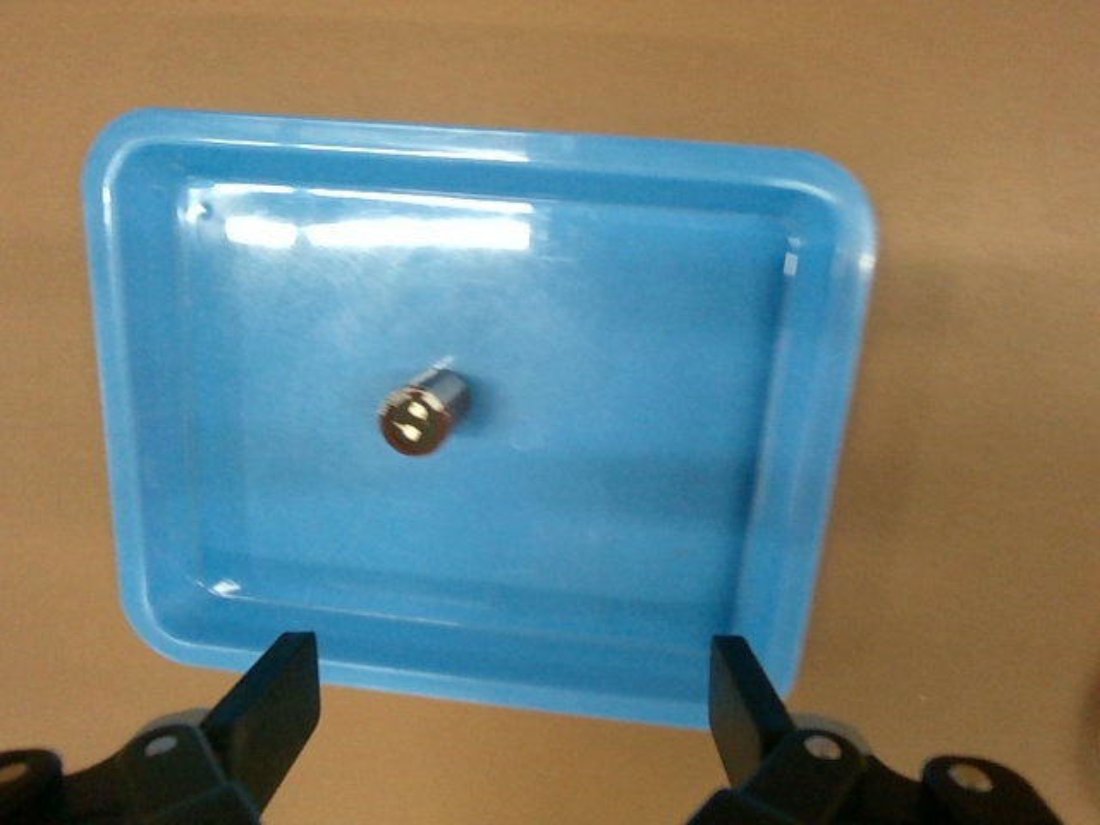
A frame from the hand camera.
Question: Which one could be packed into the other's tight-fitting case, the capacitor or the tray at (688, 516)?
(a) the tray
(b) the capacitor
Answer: (b)

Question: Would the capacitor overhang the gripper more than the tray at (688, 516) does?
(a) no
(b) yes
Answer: (a)

